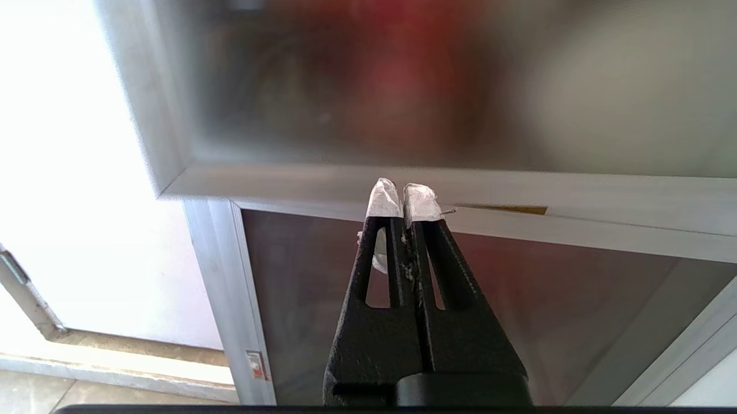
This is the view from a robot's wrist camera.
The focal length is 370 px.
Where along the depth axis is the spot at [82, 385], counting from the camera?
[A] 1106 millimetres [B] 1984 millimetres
A
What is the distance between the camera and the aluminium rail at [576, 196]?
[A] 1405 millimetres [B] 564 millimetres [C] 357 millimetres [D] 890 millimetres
C
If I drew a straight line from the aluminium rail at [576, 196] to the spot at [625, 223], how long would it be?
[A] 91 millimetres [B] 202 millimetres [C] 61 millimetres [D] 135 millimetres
C
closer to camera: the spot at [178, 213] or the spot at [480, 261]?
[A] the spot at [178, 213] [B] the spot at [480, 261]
B
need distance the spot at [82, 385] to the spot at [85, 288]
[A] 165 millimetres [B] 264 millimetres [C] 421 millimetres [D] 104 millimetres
C
